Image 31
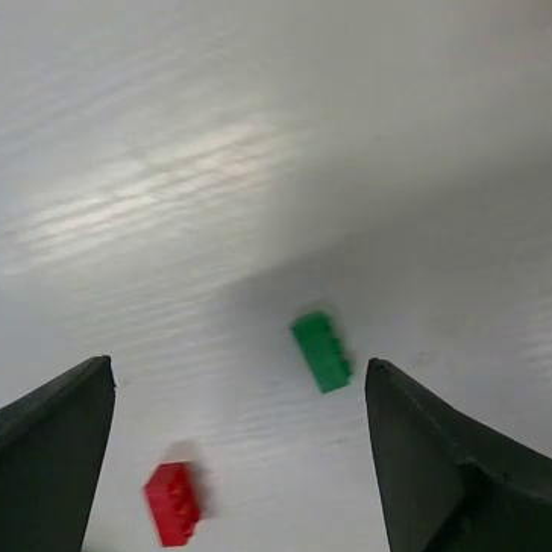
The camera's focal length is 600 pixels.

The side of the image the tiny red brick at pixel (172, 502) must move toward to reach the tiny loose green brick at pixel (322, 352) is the right.
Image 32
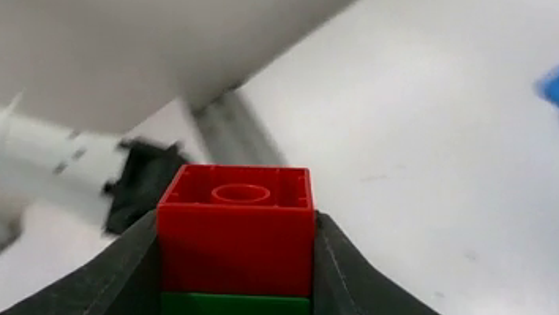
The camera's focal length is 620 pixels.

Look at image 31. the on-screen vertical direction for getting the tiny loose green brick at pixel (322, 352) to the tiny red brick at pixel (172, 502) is down
